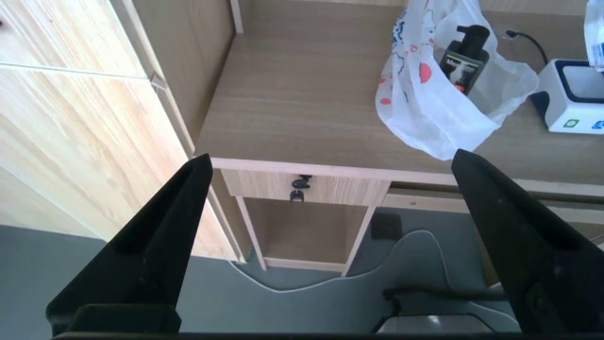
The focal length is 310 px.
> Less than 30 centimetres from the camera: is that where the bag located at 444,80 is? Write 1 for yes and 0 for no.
0
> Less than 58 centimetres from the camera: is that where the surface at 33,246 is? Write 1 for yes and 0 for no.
0
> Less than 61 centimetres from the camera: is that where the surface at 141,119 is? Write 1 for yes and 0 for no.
1
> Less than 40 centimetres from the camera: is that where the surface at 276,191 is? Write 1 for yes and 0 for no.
0
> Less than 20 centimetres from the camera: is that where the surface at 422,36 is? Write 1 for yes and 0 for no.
0
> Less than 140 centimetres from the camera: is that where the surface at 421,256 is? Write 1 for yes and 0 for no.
1
